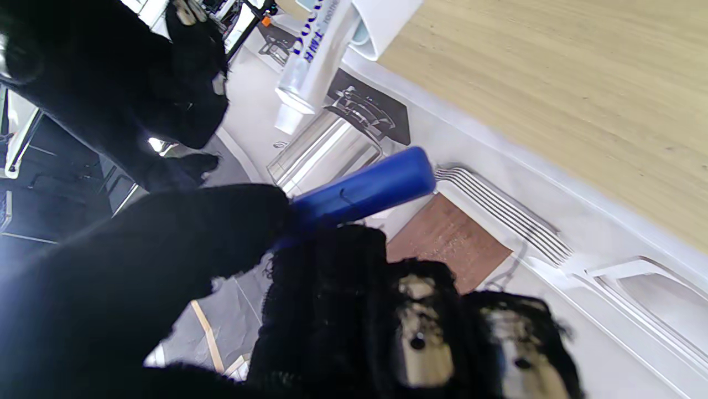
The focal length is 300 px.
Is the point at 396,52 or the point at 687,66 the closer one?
the point at 687,66

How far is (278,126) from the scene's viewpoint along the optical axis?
225 millimetres

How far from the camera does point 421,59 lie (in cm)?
48.0

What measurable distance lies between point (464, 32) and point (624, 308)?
0.419m

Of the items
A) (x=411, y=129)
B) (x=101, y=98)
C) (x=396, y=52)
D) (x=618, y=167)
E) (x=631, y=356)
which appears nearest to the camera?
(x=101, y=98)

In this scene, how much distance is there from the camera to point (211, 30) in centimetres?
19.9

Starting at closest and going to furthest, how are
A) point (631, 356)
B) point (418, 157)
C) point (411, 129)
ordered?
point (418, 157) < point (631, 356) < point (411, 129)

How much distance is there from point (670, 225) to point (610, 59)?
25.0 centimetres

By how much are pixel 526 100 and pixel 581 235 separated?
0.723 ft

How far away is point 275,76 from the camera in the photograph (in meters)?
0.910

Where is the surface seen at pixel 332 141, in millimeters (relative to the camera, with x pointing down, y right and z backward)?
(-177, -35, -764)

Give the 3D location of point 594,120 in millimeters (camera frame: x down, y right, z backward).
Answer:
(-90, 247, -297)

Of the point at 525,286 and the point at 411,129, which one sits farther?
the point at 411,129

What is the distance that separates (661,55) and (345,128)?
0.605m

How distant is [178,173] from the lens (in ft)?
0.654

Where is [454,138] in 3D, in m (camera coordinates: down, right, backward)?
(-0.140, 0.209, -0.584)

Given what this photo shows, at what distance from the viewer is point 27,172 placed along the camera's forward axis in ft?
10.503

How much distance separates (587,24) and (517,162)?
300mm

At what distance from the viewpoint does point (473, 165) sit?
54.9cm

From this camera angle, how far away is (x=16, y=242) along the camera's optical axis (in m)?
2.702

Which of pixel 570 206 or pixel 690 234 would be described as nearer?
pixel 690 234

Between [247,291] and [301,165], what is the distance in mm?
338

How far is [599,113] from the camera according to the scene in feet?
0.934
